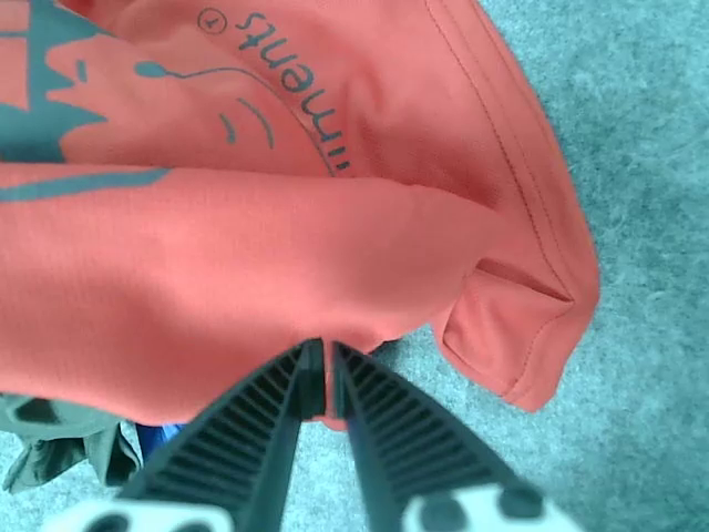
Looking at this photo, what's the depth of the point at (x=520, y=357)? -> The camera is 20.0 centimeters from the point at (x=520, y=357).
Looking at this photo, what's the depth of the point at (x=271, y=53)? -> The camera is 19.9 centimeters from the point at (x=271, y=53).
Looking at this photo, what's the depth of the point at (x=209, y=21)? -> The camera is 20.0 centimeters from the point at (x=209, y=21).
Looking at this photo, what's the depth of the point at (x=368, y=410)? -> The camera is 10.3 centimeters from the point at (x=368, y=410).
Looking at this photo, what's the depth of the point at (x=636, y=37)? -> The camera is 20.1 centimeters from the point at (x=636, y=37).
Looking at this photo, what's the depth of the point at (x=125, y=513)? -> The camera is 7.3 centimeters from the point at (x=125, y=513).
